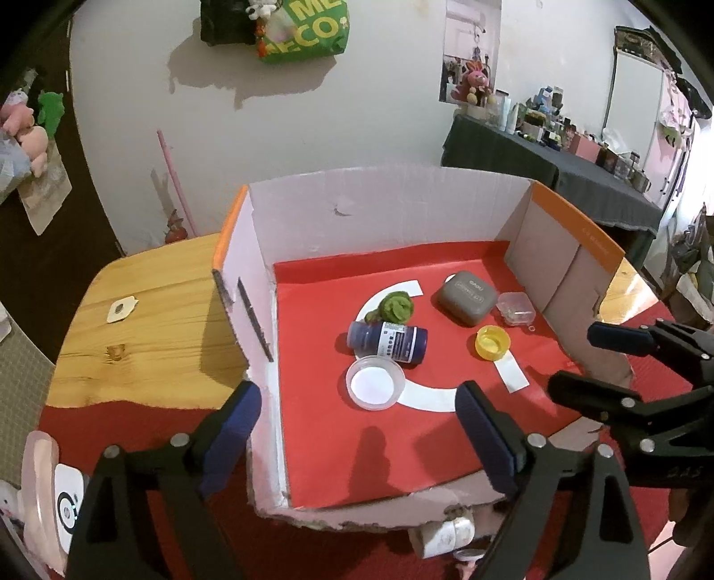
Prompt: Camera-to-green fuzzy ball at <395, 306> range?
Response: around 20.7 centimeters

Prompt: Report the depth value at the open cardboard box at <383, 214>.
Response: around 23.7 centimeters

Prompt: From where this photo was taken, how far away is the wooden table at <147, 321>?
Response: around 23.9 centimeters

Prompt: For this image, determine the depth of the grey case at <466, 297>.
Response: around 22.9 centimeters

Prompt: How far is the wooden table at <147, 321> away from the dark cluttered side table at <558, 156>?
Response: around 126.8 centimeters

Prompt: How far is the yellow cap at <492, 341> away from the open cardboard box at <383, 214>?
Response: around 14.7 centimeters

